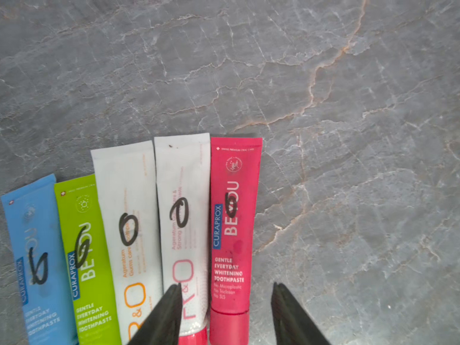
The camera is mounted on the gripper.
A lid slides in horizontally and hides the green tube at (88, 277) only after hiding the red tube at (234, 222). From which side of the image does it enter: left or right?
right

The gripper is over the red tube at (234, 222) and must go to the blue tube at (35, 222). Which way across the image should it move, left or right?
left

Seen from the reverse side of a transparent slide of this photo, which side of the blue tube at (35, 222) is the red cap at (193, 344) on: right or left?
left

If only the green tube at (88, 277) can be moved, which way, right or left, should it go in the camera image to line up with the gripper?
right

